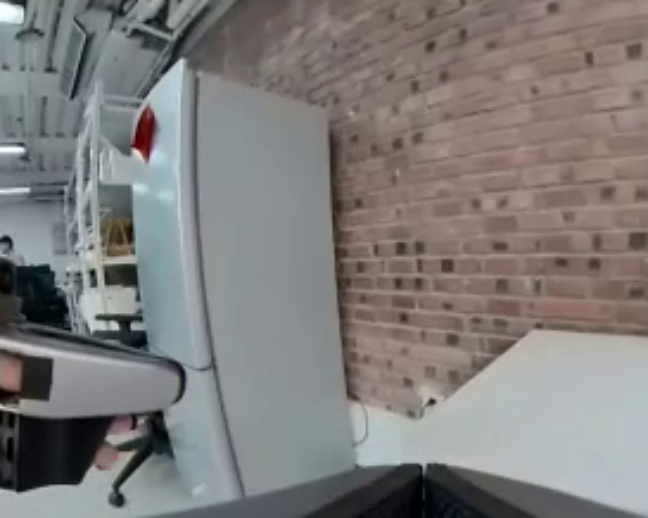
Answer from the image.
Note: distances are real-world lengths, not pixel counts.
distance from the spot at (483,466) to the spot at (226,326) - 85.3 cm
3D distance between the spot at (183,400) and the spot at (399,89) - 122.2 cm
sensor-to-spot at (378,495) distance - 8.3 cm
